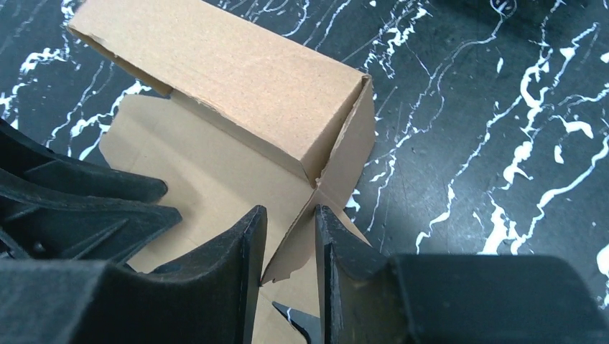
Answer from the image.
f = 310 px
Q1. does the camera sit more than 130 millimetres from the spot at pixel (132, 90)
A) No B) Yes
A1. B

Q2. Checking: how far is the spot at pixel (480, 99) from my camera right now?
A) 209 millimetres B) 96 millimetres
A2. A

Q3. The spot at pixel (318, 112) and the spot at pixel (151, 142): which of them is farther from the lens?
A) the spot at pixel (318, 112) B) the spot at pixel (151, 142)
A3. B

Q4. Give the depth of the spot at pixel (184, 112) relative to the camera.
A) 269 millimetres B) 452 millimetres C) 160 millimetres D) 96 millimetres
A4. A

